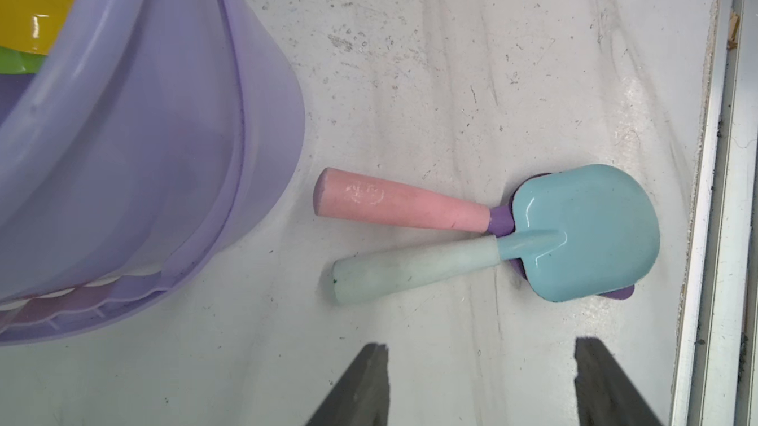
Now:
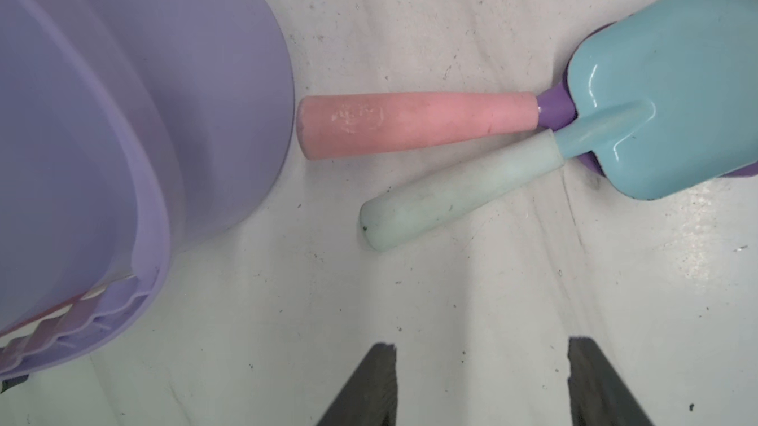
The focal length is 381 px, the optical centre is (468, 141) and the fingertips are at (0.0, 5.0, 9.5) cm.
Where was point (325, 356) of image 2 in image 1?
[251, 400]
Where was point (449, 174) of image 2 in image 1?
[413, 252]
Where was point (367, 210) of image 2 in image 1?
[340, 266]
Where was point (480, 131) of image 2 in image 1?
[446, 225]
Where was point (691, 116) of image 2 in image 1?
[587, 248]
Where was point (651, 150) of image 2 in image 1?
[560, 266]
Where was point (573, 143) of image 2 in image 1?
[508, 248]
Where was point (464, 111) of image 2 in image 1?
[439, 207]
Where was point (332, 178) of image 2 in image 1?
[309, 234]
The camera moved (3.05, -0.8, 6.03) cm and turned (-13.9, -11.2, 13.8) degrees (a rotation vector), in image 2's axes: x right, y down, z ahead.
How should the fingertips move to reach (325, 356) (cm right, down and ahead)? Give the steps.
Match in image 1: (251, 400)
Lens distortion: small, but non-square pixels can throw off triangulation
Estimated depth ≈ 20.9 cm
Right of the camera ≈ -7.9 cm
Down from the camera ≈ 11.1 cm
From the fingertips = (right, down, depth) − fingertips = (-7.9, 11.1, 20.9) − (0.0, 5.0, 9.5) = (-7.9, 6.1, 11.4) cm
Would the fingertips close on that exact spot? no
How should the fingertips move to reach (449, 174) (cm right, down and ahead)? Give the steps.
Match in image 1: (413, 252)
Lens distortion: small
With the camera's turn undone = (413, 252) rotated by (13.9, 11.2, -13.8) degrees = (504, 158)
Disparity in x = 504 − 449 = 55 px
Pixels from centre = 504 − 468 = 36 px
Depth = (focal length × move right − pixels from centre × move ahead) ÷ disparity = (381 × 3.05 − 36 × 6.03) ÷ 55 = (1162.05 − 217.08) ÷ 55 = 944.97 ÷ 55 = 17.2 cm
Right of the camera = (x − centre x) × depth ÷ focal length = (449 − 468) × 17.2 ÷ 381 = -0.9 cm
Down from the camera = (y − centre y) × depth ÷ focal length = (174 − 141) × 17.2 ÷ 381 = 1.5 cm
From the fingertips = (right, down, depth) − fingertips = (-0.9, 1.5, 17.2) − (0.0, 5.0, 9.5) = (-0.9, -3.5, 7.7) cm
Would the fingertips close on that exact spot? no
